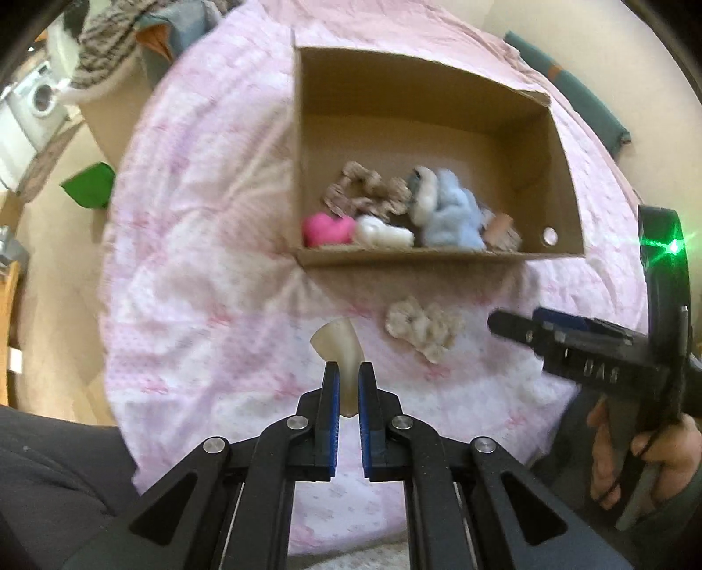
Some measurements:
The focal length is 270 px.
distance from camera to point (228, 204)? Tell me briefly.
Roughly 25.0 cm from the viewpoint.

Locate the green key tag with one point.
I'd need a view that shows the green key tag, and this one doesn't.

Give the pixel coordinates of the cream scrunchie.
(420, 328)

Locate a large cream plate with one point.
I don't see the large cream plate anywhere in the frame.

If I'm looking through this camera, how far away is the brown scrunchie? Tell me briefly.
Estimated at 26.0 cm.

